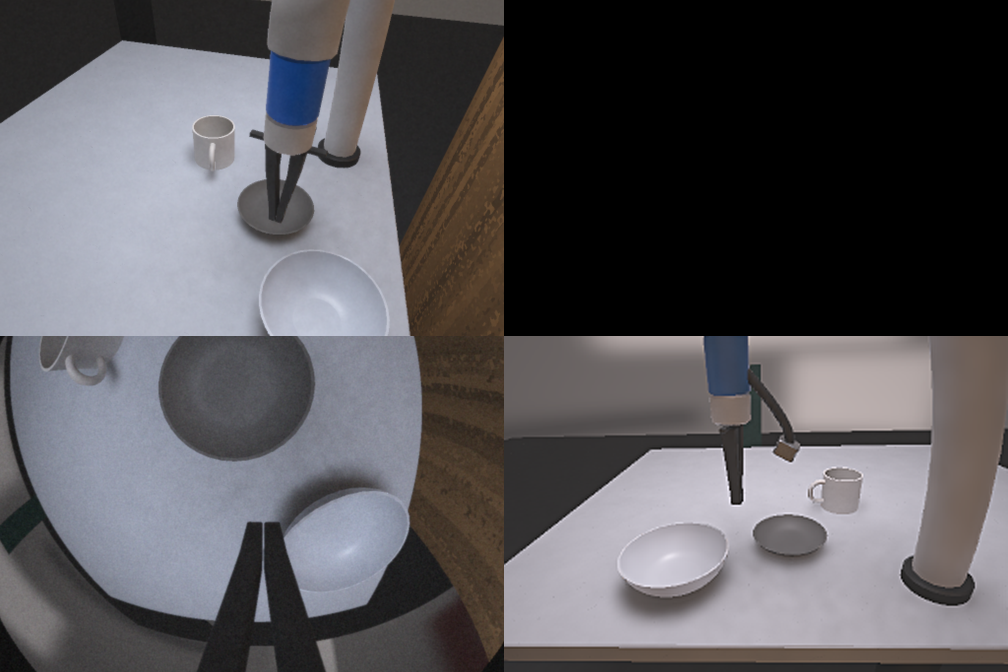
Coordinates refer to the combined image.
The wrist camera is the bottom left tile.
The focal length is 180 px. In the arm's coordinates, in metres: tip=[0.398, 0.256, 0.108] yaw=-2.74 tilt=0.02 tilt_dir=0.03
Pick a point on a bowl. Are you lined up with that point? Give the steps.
Bowl: pixel (236, 385)
Where the gripper would land: (265, 471)
Gap right in the picture ≈ -0.024 m
Gap up in the picture ≈ 0.085 m
Picture right, in the arm's axes = (cos(yaw), sin(yaw)) = (cos(-2.74), sin(-2.74)) = (-0.920, -0.391)
Picture up, in the arm's axes = (-sin(yaw), cos(yaw)) = (0.391, -0.920)
Move = gap right · picture right + gap up · picture up = -0.024 · (-0.920, -0.391) + 0.085 · (0.391, -0.920) = (0.055, -0.069) m
Goal = tip + move = (0.398, 0.256) + (0.055, -0.069) = (0.453, 0.187) m
Distance to move = √(0.055² + (-0.069)²) = 0.088 m
Lined up (within 0.02 m)? 0.088 ≥ 0.02, so no
